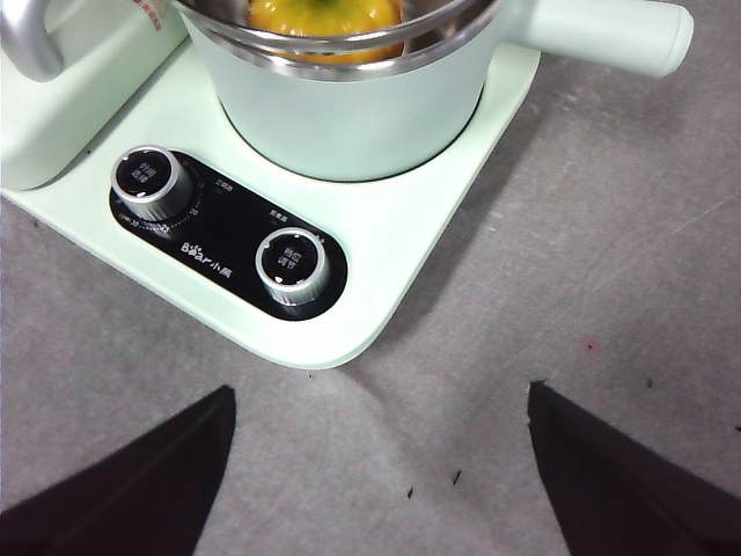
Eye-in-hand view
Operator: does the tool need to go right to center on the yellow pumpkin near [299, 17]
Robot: no
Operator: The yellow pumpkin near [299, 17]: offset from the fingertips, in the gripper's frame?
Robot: 4.0 cm to the left, 9.7 cm up and 17.9 cm forward
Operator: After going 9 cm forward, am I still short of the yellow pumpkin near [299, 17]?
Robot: yes
